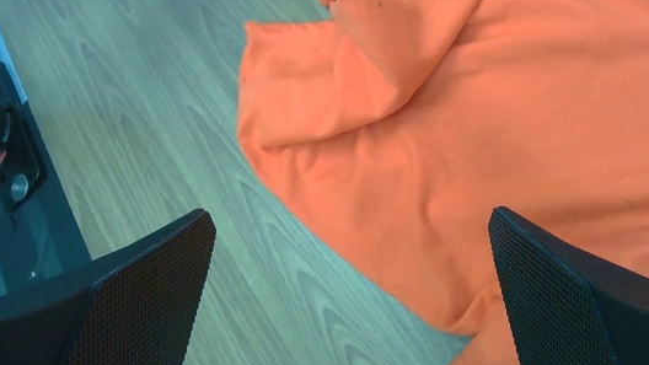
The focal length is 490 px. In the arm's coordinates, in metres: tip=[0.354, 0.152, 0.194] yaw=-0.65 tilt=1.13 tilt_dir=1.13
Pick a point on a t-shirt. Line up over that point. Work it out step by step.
T-shirt: pixel (561, 80)
Where the gripper would land: (475, 240)
Gap right in the image ≈ 0.060 m
Gap up in the image ≈ 0.097 m
Image right, in the arm's axes = (cos(yaw), sin(yaw)) = (cos(-0.65), sin(-0.65)) = (0.796, -0.605)
Image up, in the arm's axes = (-sin(yaw), cos(yaw)) = (0.605, 0.796)
Move = gap right × image right + gap up × image up = 0.060 × (0.796, -0.605) + 0.097 × (0.605, 0.796) = (0.106, 0.041) m
Goal = tip + move = (0.354, 0.152) + (0.106, 0.041) = (0.460, 0.193) m
Distance to move = √(0.106² + 0.041²) = 0.114 m
Lined up to begin with (within 0.02 m)? 0.114 ≥ 0.02, so no
